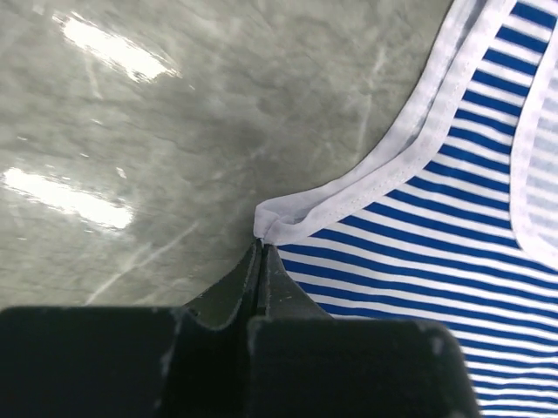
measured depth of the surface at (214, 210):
150 millimeters
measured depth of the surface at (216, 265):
158 millimeters
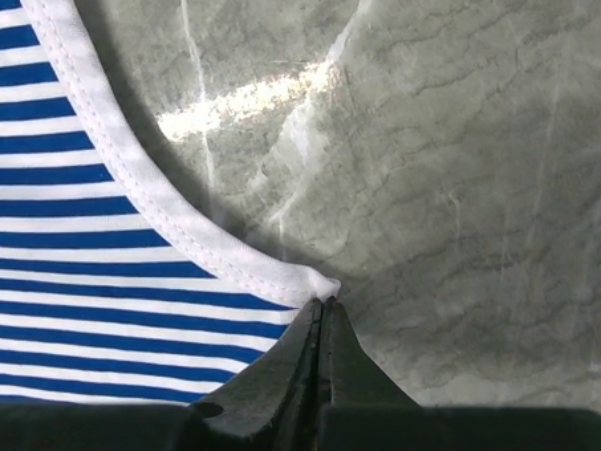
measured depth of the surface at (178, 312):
159 millimeters
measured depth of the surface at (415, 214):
134 millimeters
